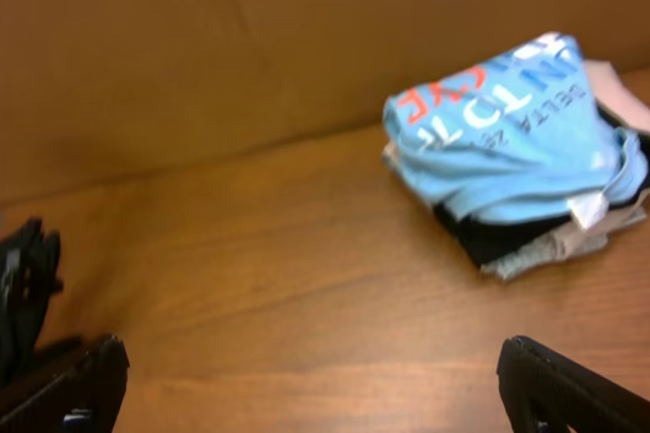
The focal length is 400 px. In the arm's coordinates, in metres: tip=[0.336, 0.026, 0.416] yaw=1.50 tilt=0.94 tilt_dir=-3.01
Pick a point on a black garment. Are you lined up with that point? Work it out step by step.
Black garment: at (491, 242)
Going straight down, the gripper lands at: (408, 408)
Offset right in the picture: about 0.109 m
Offset up in the picture: about 0.160 m
Picture right, in the arm's axes = (cos(yaw), sin(yaw)) = (cos(1.50), sin(1.50)) = (0.071, 0.997)
Picture up, in the arm's axes = (-sin(yaw), cos(yaw)) = (-0.997, 0.071)
Move = offset right * picture right + offset up * picture up = 0.109 * (0.071, 0.997) + 0.160 * (-0.997, 0.071) = (-0.152, 0.120) m
Goal = tip + move = (0.336, 0.026) + (-0.152, 0.120) = (0.184, 0.146) m
Distance to move = sqrt((-0.152)^2 + 0.120^2) = 0.194 m
Lined up (within 0.02 m)? 0.194 >= 0.02, so no
